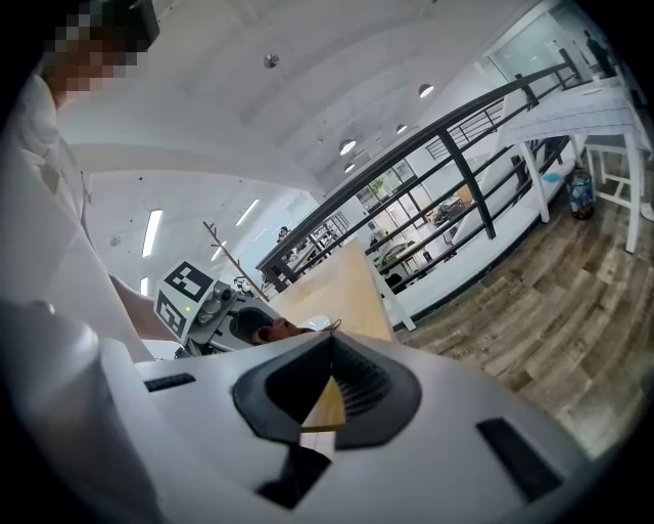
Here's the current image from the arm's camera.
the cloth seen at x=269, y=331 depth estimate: 184 millimeters
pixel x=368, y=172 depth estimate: 753 millimeters
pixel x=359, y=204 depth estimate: 6941 millimeters
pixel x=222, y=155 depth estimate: 1368 millimeters
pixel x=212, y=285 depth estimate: 192 millimeters
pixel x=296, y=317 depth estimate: 452 millimeters
